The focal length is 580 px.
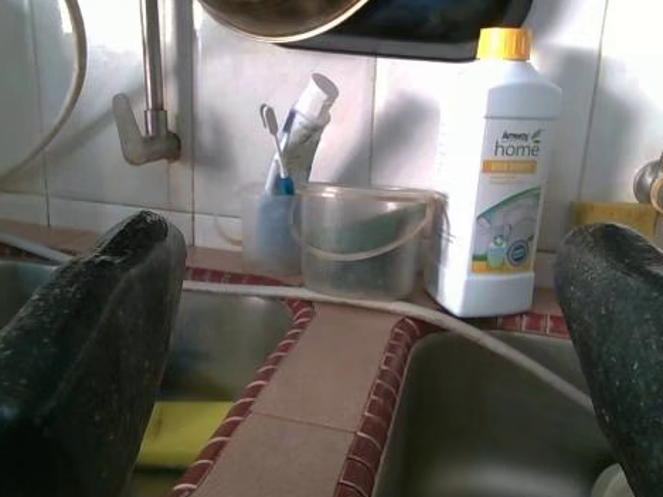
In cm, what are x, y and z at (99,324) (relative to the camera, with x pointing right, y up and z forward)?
(-2.7, -0.9, 6.7)

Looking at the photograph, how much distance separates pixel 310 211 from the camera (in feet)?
1.542

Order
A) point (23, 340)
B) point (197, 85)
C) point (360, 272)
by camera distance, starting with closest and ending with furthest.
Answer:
point (23, 340) → point (360, 272) → point (197, 85)

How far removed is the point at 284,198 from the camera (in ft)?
1.673

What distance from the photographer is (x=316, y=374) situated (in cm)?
37.3

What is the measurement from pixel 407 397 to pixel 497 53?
0.262 meters

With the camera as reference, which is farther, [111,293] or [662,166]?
[662,166]

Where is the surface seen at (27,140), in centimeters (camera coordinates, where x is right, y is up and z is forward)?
(-34.5, 12.2, 63.4)

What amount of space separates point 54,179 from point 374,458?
512 millimetres

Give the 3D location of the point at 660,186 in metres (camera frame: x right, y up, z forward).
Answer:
(0.258, 0.049, 0.451)

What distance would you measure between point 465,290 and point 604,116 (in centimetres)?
19.4

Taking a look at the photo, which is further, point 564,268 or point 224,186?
point 224,186

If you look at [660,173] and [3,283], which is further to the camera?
[3,283]

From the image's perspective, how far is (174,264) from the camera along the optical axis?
95 mm

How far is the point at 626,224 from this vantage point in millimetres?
477

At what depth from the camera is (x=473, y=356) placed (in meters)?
0.465

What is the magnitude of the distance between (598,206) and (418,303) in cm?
17.1

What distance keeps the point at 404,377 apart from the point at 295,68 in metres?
0.308

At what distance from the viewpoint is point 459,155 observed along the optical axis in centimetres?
43.9

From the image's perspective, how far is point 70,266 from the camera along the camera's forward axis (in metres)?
0.073

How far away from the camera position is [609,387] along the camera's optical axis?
0.270 feet

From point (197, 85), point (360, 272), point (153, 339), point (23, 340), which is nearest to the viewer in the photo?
point (23, 340)

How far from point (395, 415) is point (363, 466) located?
0.222 feet
